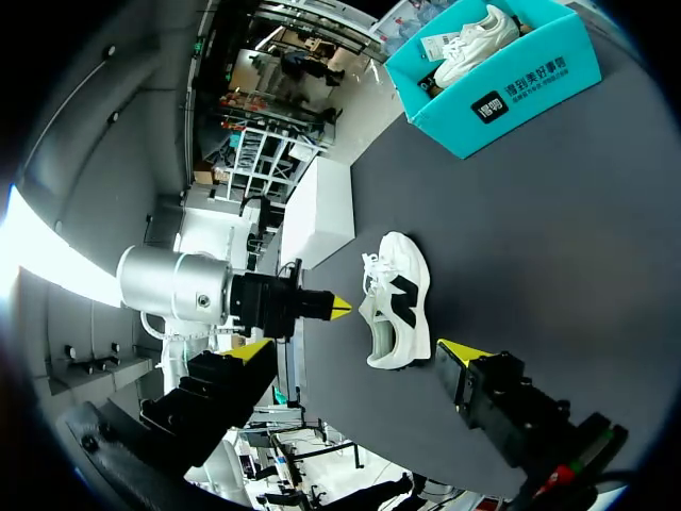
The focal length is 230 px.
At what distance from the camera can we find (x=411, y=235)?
50.3 centimetres

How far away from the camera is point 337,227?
68.0 centimetres

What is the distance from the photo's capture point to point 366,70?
8.533 ft

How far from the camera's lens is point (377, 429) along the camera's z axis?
19.26 inches

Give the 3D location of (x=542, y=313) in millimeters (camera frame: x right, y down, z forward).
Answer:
(273, 76, 239)

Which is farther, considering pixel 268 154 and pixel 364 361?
pixel 268 154

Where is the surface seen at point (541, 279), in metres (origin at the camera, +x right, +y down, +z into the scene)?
(0.274, 0.026, 0.248)

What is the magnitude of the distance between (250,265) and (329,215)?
3.615m

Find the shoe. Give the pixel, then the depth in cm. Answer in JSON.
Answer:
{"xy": [401, 310], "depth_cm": 40.3}

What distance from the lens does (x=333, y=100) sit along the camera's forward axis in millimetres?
3535

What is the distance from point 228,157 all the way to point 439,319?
4.076 meters

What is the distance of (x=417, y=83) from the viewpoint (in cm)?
44.3

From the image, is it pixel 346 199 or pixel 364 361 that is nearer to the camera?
pixel 364 361

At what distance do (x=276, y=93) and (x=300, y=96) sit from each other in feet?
2.139

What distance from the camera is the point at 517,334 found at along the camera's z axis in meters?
0.267

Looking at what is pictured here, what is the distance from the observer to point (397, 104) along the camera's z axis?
6.140 ft

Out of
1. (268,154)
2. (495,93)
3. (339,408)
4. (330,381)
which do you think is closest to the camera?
(495,93)

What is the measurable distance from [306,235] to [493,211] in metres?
0.525
